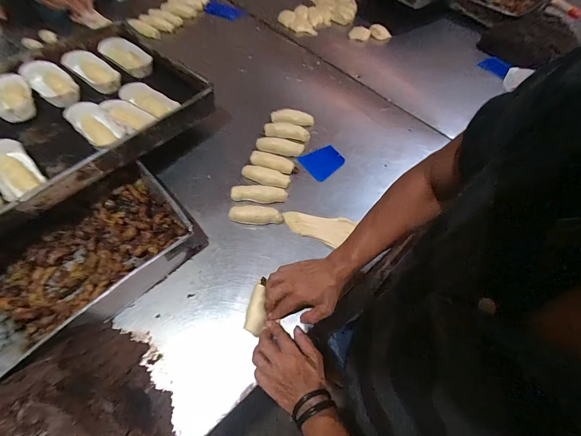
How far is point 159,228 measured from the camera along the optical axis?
0.541m

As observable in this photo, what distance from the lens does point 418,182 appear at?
409 millimetres

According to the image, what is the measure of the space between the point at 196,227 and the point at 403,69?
976 mm

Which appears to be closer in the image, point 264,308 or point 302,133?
point 264,308

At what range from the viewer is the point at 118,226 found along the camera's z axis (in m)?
0.546

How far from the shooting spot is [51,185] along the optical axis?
1.538 feet

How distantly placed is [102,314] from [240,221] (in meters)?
0.277

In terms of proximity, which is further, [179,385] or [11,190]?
[11,190]

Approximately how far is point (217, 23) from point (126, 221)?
0.766 meters

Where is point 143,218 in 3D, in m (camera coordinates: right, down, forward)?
(-0.277, 0.001, 0.551)

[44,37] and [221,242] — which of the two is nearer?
[221,242]

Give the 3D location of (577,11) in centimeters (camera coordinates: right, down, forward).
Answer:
(111.0, -79.7, 112.4)

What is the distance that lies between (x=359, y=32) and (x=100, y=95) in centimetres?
75.9

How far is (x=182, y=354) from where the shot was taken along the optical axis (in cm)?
46.7

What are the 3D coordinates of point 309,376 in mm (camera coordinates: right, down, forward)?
(28, 230, 423)

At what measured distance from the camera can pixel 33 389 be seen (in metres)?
0.329

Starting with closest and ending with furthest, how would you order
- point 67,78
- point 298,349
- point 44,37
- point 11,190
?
point 298,349, point 11,190, point 67,78, point 44,37

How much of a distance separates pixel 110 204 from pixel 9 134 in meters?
0.249

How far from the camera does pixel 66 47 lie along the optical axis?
0.665 metres

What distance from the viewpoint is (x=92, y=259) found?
0.511m

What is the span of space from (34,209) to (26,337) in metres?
0.201

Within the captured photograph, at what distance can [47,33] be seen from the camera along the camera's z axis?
2.746 ft

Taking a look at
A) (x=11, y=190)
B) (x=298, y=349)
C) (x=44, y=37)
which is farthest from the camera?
(x=44, y=37)
